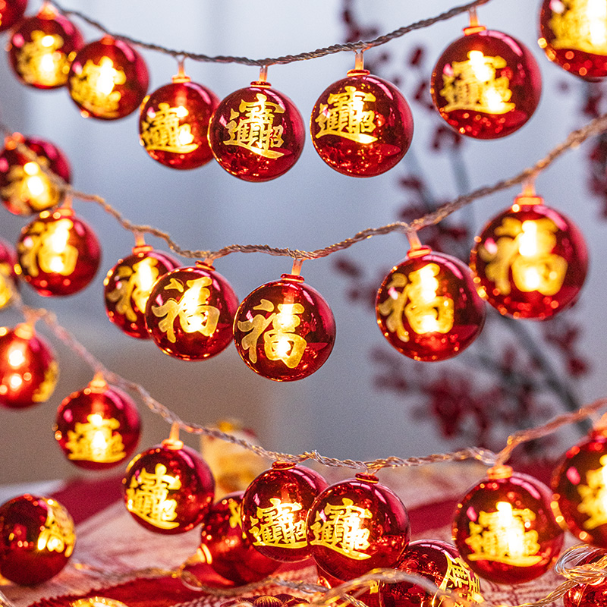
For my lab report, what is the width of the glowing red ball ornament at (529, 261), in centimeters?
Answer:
4.1
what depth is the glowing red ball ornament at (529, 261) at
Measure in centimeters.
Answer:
44.3
